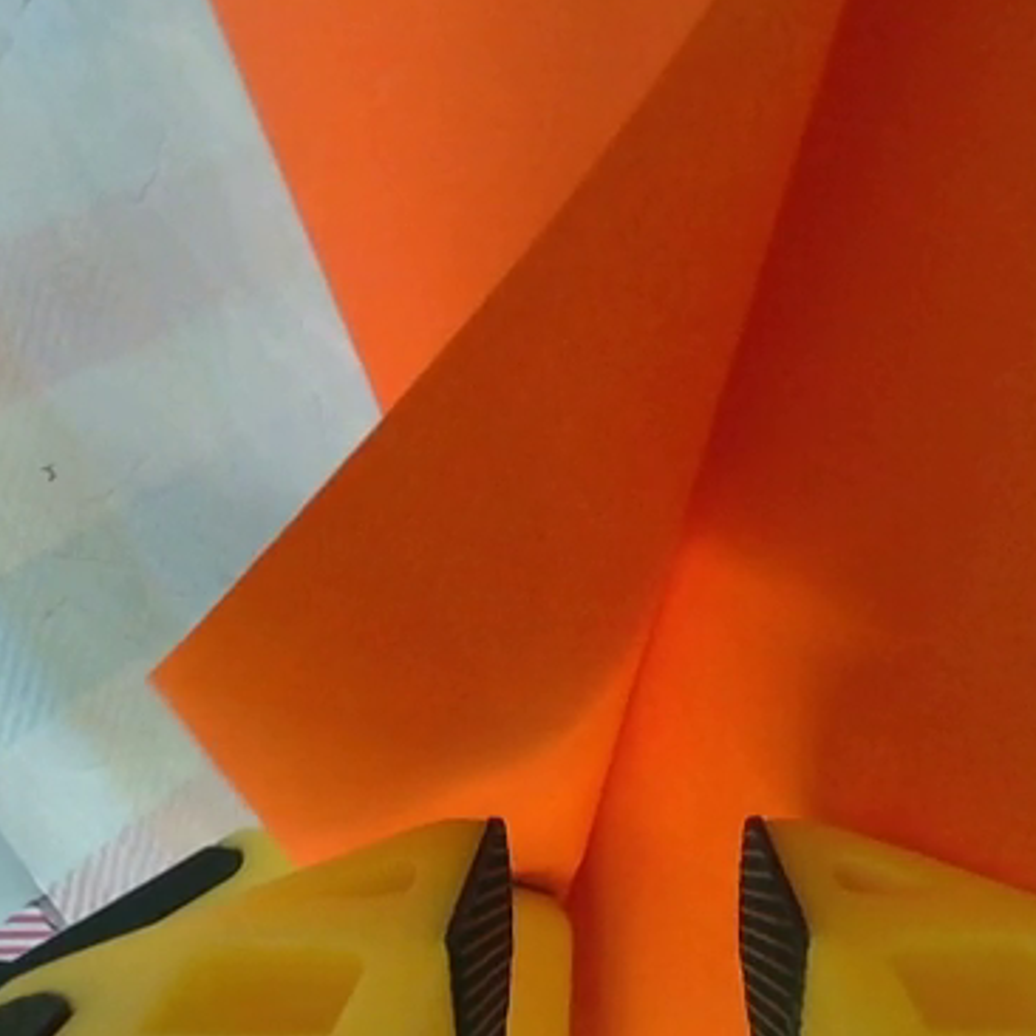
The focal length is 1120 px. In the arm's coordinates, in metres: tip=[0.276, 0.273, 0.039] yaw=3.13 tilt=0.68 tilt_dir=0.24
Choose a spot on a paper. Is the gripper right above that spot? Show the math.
Paper: at (847, 394)
Going straight down, the gripper lands at: (731, 754)
Gap right in the image ≈ 0.005 m
Gap up in the image ≈ 0.039 m
Image right, in the arm's axes = (cos(yaw), sin(yaw)) = (cos(3.13), sin(3.13)) = (-1.000, 0.012)
Image up, in the arm's axes = (-sin(yaw), cos(yaw)) = (-0.012, -1.000)
Move = gap right × image right + gap up × image up = 0.005 × (-1.000, 0.012) + 0.039 × (-0.012, -1.000) = (-0.005, -0.039) m
Goal = tip + move = (0.276, 0.273) + (-0.005, -0.039) = (0.271, 0.234) m
Length of the move = √((-0.005)² + (-0.039)²) = 0.039 m
Lined up (within 0.02 m)? 0.039 ≥ 0.02, so no
